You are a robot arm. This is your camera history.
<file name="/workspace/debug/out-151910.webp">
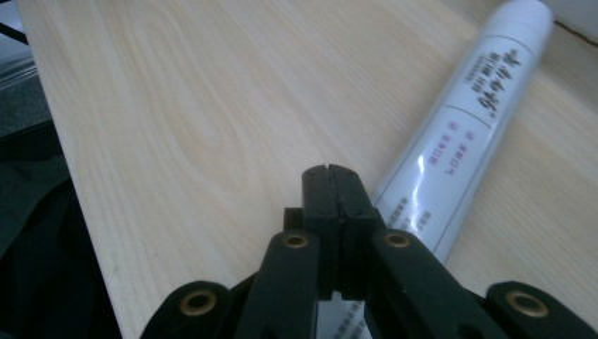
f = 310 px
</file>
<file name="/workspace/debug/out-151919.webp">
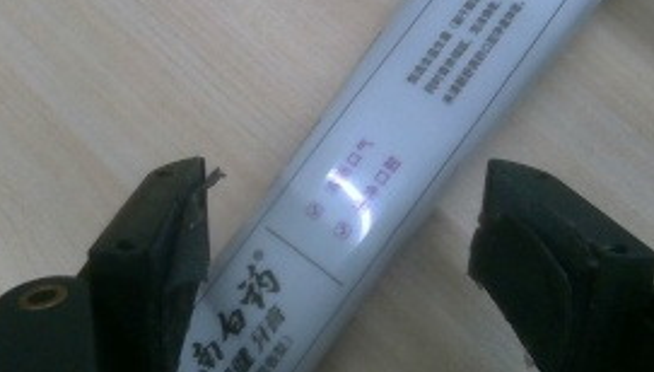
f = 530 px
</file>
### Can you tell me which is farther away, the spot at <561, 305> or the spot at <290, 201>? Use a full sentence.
Between the spot at <561, 305> and the spot at <290, 201>, the more distant from the lens is the spot at <290, 201>.

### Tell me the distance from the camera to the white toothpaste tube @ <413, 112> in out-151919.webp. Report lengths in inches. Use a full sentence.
The picture puts the white toothpaste tube @ <413, 112> in out-151919.webp at a depth of 4 inches.

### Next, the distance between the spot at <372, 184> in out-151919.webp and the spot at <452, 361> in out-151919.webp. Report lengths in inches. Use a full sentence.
The direct distance between the spot at <372, 184> in out-151919.webp and the spot at <452, 361> in out-151919.webp works out to 2 inches.

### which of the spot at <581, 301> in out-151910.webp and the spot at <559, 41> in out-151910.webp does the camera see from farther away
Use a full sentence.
Comparing the spot at <559, 41> in out-151910.webp and the spot at <581, 301> in out-151910.webp, the more distant object is the spot at <559, 41> in out-151910.webp.

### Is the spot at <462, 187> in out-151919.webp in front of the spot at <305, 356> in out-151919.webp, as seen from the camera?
No

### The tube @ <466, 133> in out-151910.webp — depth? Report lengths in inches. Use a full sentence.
Along the camera's viewing axis, the tube @ <466, 133> in out-151910.webp is 4 inches out.

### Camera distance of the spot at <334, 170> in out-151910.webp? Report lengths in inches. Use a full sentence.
The distance from the camera to the spot at <334, 170> in out-151910.webp is 4 inches.

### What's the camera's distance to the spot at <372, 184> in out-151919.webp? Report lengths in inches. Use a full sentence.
The camera is separated from the spot at <372, 184> in out-151919.webp by 4 inches.

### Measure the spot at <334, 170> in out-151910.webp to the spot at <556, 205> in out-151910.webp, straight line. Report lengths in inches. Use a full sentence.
The vector from the spot at <334, 170> in out-151910.webp to the spot at <556, 205> in out-151910.webp has a length of 4 inches.

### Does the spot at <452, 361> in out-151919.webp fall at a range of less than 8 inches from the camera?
Yes

